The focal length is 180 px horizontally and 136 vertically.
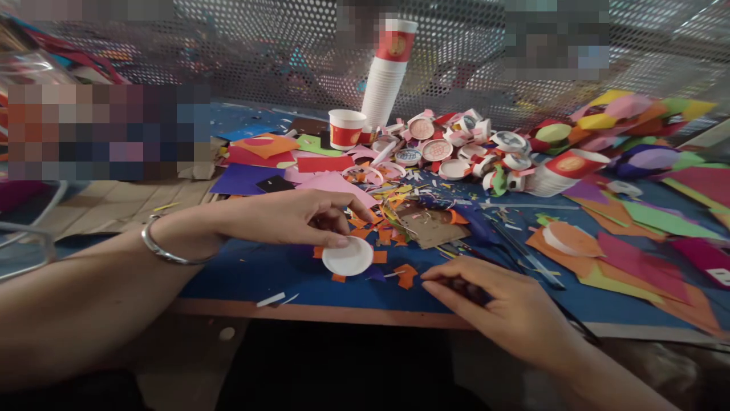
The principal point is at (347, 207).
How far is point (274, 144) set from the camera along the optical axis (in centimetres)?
36.0

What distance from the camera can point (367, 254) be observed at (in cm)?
19.8

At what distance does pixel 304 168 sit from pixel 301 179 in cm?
3.6

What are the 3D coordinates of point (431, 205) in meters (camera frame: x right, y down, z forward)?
(0.128, -0.004, 0.280)

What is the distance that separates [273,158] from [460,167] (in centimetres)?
35.2

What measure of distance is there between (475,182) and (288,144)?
1.263 ft

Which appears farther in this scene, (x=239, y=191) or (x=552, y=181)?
(x=552, y=181)

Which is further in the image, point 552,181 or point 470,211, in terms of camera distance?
point 552,181

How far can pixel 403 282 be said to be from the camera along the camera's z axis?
0.215 metres

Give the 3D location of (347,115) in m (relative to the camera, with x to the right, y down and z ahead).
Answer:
(-0.001, -0.224, 0.336)

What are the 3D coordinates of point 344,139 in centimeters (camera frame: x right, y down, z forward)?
(-0.7, -17.3, 35.4)

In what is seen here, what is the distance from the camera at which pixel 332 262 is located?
0.198 m

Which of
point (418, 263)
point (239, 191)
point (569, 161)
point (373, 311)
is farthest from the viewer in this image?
point (569, 161)

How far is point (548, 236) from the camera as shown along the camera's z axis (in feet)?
0.932

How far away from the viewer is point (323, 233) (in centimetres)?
17.5

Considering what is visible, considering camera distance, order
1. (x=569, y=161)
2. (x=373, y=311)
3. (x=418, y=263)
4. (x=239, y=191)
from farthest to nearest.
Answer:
(x=569, y=161) → (x=239, y=191) → (x=418, y=263) → (x=373, y=311)

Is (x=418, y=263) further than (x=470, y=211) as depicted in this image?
No

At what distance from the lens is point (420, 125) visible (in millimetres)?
363

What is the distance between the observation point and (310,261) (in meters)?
0.220

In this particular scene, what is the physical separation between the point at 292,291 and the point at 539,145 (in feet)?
2.264

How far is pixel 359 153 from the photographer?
1.237 feet

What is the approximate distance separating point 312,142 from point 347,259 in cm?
33.0

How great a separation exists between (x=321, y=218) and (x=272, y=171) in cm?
15.6
